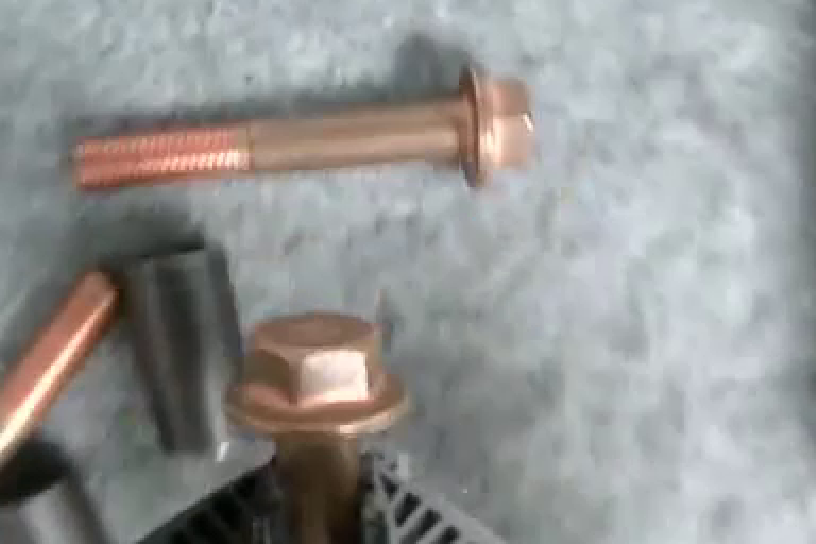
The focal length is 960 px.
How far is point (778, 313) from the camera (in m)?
0.18
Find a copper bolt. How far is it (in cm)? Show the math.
Location: (477, 128)
Opposite edges: (153, 131), (531, 126)
Span in pixels = √((531 − 153)² + (131 − 126)²) = 378 px
Physical span ≈ 6.1 cm
Distance from the camera = focal length × physical span / span in pixels = 960 × 6.1 / 378 = 15.5 cm
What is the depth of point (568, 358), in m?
0.17
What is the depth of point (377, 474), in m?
0.12
